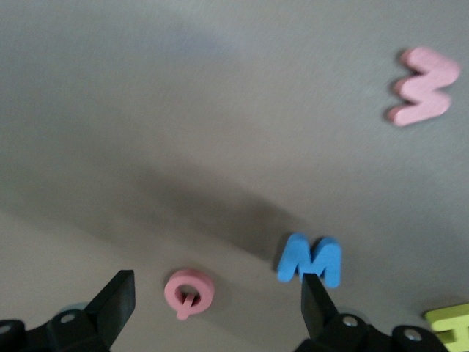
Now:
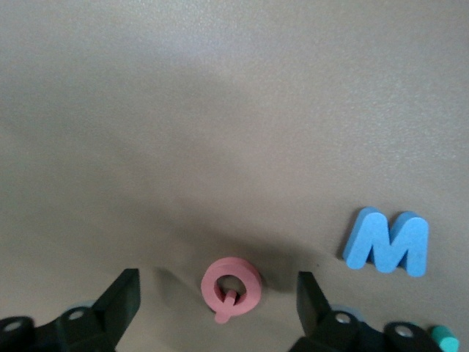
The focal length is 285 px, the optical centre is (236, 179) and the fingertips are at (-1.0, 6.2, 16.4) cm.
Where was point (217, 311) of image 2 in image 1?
[178, 310]
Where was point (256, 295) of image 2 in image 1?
[209, 299]
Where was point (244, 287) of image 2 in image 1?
[199, 294]
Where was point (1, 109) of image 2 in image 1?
out of view
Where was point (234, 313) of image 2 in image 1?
[192, 312]
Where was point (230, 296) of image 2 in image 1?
[188, 300]
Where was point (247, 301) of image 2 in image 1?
[201, 303]
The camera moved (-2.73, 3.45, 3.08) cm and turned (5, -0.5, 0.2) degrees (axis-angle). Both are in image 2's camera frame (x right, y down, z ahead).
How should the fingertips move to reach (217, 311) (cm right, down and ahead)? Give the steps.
Match in image 1: (178, 310)
Lens distortion: small
With the camera's turn undone = (178, 310) rotated by (-5, 0.5, -0.2) degrees = (179, 341)
Shift in x = 179 − 217 = -38 px
Pixels from centre = 179 − 236 = -57 px
Depth = (focal length × move right − pixels from centre × move ahead) / shift = (285 × (-2.73) − (-57) × 3.08) / (-38) = (-778.05 − (-175.56)) / (-38) = -602.49 / (-38) = 15.9 cm
Right of the camera = (x − centre x) × depth / focal length = (217 − 236) × 15.9 / 285 = -1.1 cm
Down from the camera = (y − centre y) × depth / focal length = (311 − 179) × 15.9 / 285 = 7.4 cm
Offset = (right, down, depth) − fingertips = (-1.1, 7.4, 15.9) − (-1.0, 6.2, 16.4) = (-0.1, 1.2, -0.5) cm
Is that point where the fingertips would close? maybe
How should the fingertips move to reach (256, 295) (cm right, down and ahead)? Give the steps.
Match in image 1: (209, 299)
Lens distortion: small
With the camera's turn undone = (209, 299) rotated by (-5, 0.5, -0.2) degrees = (211, 329)
Shift in x = 211 − 256 = -45 px
Pixels from centre = 211 − 236 = -25 px
Depth = (focal length × move right − pixels from centre × move ahead) / shift = (285 × (-2.73) − (-25) × 3.08) / (-45) = (-778.05 − (-77)) / (-45) = -701.05 / (-45) = 15.6 cm
Right of the camera = (x − centre x) × depth / focal length = (256 − 236) × 15.6 / 285 = 1.1 cm
Down from the camera = (y − centre y) × depth / focal length = (295 − 179) × 15.6 / 285 = 6.3 cm
Offset = (right, down, depth) − fingertips = (1.1, 6.3, 15.6) − (-1.0, 6.2, 16.4) = (2.1, 0.1, -0.8) cm
Is that point where the fingertips would close? maybe
